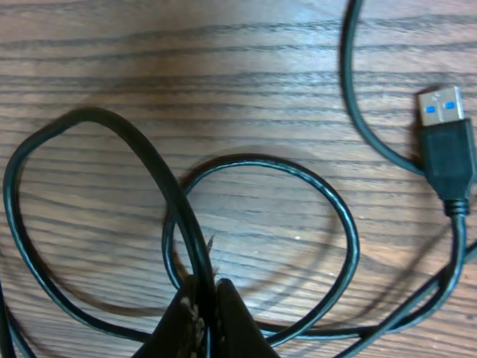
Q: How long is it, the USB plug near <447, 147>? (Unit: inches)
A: 2.0 inches
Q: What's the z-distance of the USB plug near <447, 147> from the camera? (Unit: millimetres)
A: 122 millimetres
